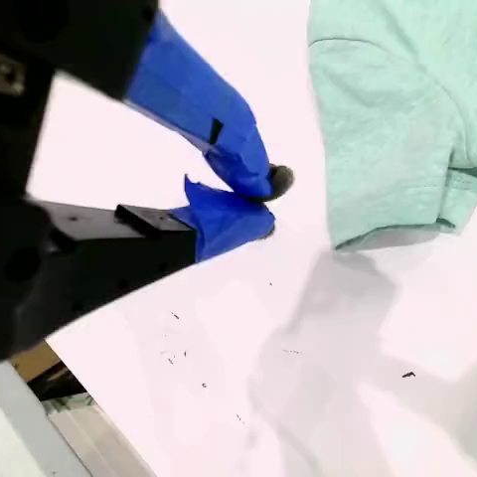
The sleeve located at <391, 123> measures 51mm across.
